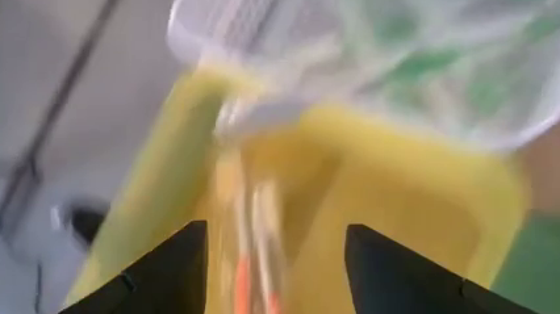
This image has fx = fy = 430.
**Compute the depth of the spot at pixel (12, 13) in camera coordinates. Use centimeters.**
192.3 centimeters.

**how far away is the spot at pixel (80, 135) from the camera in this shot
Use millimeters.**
1523 millimeters.

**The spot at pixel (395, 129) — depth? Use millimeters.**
191 millimeters.

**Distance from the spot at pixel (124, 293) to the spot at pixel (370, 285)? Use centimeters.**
5.1 centimeters.

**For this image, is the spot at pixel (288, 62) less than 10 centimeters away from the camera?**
No.

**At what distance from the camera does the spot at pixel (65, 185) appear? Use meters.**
1.475 meters.

